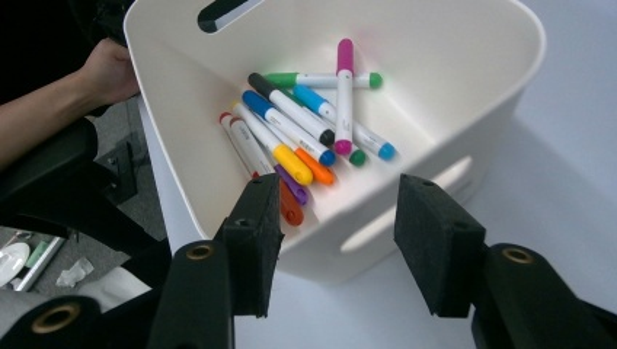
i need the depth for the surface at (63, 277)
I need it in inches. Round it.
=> 48
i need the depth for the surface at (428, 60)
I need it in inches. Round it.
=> 9
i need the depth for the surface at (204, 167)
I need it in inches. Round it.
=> 8
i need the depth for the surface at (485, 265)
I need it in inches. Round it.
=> 3
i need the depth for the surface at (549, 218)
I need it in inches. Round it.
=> 9
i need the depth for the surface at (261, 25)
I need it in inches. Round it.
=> 13
